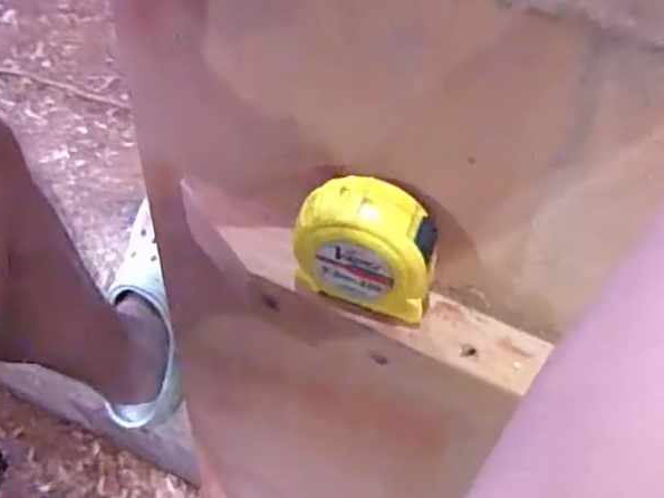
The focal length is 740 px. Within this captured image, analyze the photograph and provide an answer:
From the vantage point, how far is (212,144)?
0.468 metres

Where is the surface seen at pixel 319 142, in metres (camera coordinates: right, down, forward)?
(-0.007, -0.062, 0.429)

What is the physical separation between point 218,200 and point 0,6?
0.965m

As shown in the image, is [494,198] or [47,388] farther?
[47,388]

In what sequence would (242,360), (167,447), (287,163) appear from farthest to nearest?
(167,447), (242,360), (287,163)

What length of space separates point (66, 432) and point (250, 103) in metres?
1.157

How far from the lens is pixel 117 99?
109.1 cm

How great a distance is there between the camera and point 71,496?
1382 mm

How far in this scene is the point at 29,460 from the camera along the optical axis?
1.392m

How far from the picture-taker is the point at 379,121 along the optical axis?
1.308 feet

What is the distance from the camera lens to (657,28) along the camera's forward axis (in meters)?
0.263

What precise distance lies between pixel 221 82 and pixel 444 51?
14.7 centimetres

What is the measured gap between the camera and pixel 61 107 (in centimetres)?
108.2

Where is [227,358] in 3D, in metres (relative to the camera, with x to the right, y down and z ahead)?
(-0.092, 0.096, 0.650)

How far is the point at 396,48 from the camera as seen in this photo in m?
0.356

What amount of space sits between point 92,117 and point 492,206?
0.811m

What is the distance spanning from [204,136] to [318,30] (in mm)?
128

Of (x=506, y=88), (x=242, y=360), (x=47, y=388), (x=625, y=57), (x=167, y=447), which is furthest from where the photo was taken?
(x=47, y=388)

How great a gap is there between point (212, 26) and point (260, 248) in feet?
0.436

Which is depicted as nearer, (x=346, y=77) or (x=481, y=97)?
(x=481, y=97)

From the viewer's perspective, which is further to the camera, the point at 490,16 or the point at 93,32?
the point at 93,32

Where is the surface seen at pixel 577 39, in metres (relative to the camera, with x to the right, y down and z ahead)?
(0.100, -0.085, 0.295)

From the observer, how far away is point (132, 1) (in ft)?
1.432
